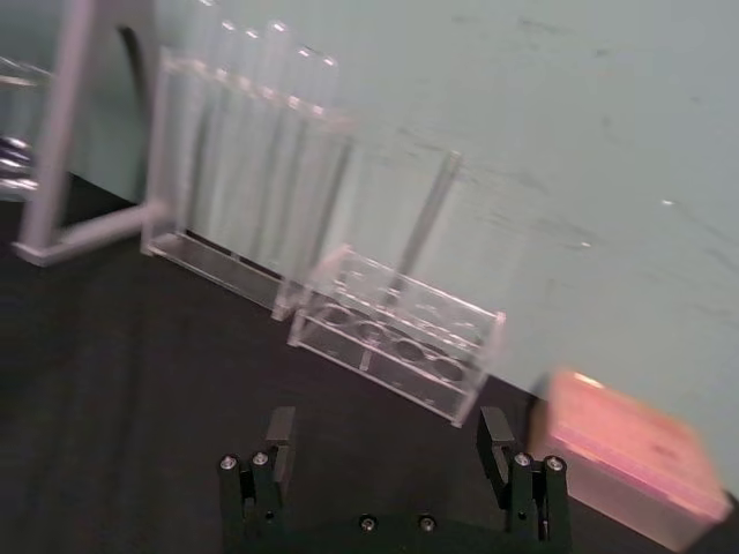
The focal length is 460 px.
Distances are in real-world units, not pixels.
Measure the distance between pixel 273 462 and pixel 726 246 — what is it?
36.2 cm

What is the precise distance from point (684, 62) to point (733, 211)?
0.112 metres

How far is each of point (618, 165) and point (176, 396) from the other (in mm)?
358

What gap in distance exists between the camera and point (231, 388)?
0.322 metres

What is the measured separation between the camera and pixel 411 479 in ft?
0.999

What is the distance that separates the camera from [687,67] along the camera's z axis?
12.00 inches

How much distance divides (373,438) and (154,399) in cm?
15.0

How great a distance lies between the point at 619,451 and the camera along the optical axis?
1.023ft

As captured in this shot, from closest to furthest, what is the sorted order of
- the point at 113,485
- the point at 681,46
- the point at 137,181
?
the point at 113,485
the point at 681,46
the point at 137,181

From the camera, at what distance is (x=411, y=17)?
1.164 ft

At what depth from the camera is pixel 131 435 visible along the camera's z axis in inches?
10.52

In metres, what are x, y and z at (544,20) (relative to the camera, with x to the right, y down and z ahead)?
(0.128, -0.185, 0.324)

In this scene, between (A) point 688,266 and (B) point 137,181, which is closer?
(A) point 688,266

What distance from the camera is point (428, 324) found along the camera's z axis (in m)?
0.429

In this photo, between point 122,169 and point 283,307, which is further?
point 122,169

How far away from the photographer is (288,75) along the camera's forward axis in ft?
1.325

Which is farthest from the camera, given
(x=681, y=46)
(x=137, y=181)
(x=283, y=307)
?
(x=137, y=181)

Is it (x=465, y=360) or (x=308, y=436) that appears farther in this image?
(x=465, y=360)

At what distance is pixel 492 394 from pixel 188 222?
35.9 centimetres

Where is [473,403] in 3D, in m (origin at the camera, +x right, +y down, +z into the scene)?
(0.093, 0.109, 0.393)

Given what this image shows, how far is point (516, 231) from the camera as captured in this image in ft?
1.259

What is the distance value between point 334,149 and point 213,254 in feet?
0.550

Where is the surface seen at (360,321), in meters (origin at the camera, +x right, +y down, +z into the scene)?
(-0.005, 0.042, 0.434)
